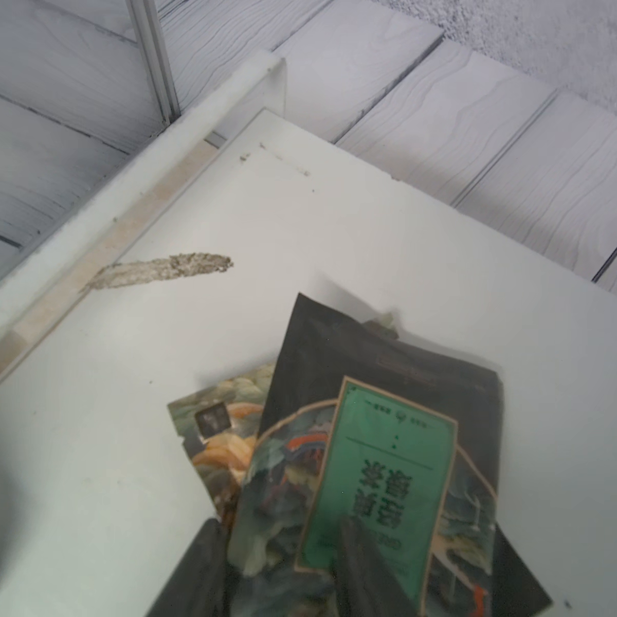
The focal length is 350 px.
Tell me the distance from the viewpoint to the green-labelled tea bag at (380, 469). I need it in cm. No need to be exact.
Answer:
~9 centimeters
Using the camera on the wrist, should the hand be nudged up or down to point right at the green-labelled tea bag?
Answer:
up
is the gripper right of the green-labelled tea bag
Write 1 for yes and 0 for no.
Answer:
0
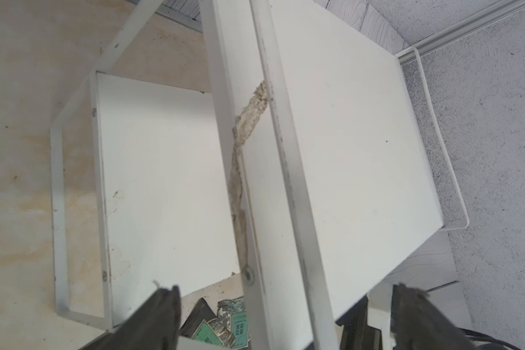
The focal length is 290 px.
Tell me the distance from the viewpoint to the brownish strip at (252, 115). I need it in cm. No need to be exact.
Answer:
~14 centimeters
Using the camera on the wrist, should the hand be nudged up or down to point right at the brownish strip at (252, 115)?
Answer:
up
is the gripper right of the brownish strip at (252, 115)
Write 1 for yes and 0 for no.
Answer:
1
